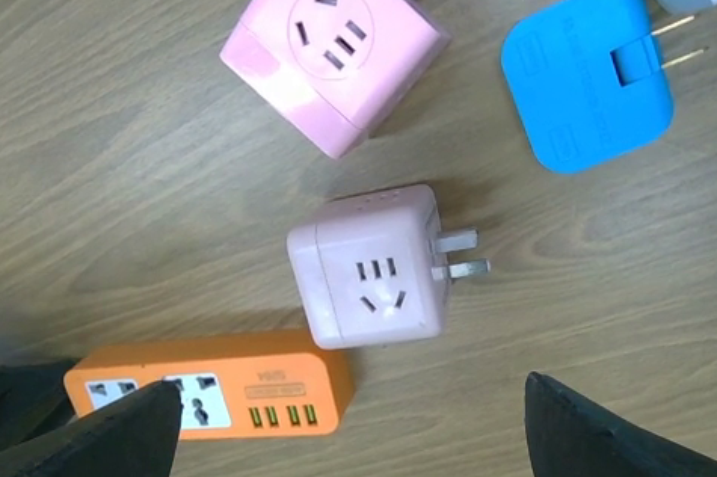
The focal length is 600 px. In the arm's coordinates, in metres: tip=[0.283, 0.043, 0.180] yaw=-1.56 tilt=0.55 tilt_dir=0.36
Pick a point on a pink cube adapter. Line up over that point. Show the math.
Pink cube adapter: pixel (329, 41)
Going straight down, the gripper lands at: (408, 278)
Error right in the image ≈ -0.028 m
Error up in the image ≈ 0.086 m
Image right, in the arm's axes = (cos(yaw), sin(yaw)) = (cos(-1.56), sin(-1.56)) = (0.011, -1.000)
Image up, in the arm's axes = (-sin(yaw), cos(yaw)) = (1.000, 0.011)
Move = error right × image right + error up × image up = -0.028 × (0.011, -1.000) + 0.086 × (1.000, 0.011) = (0.086, 0.029) m
Goal = tip + move = (0.283, 0.043) + (0.086, 0.029) = (0.369, 0.072) m
Distance to move = √(0.086² + 0.029²) = 0.091 m
Lined up to begin with (within 0.02 m)? 0.091 ≥ 0.02, so no
